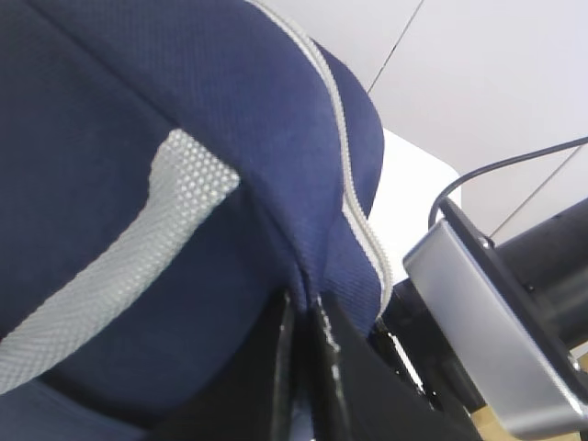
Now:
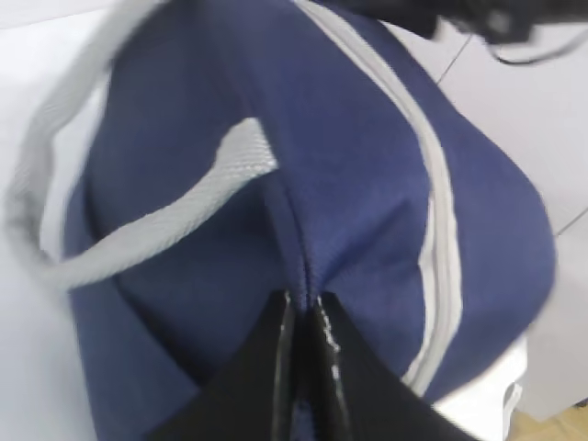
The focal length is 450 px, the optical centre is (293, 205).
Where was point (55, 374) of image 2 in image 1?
out of view
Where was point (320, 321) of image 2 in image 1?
on the gripper
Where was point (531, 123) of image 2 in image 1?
[463, 111]
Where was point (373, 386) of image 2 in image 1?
on the gripper
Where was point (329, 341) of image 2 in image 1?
on the gripper
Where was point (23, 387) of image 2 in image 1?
out of view
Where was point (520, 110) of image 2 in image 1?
[452, 99]
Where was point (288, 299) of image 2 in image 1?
on the gripper
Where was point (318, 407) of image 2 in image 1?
on the gripper
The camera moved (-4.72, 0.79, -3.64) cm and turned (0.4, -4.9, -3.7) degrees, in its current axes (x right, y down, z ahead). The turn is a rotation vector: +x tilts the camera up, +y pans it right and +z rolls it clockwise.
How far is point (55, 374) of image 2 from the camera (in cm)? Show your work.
In image 1: out of view, so can't triangulate
Estimated depth ≈ 26.0 cm
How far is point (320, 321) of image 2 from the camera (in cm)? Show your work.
In image 1: it moves with the camera, so can't triangulate
Estimated depth ≈ 9.8 cm
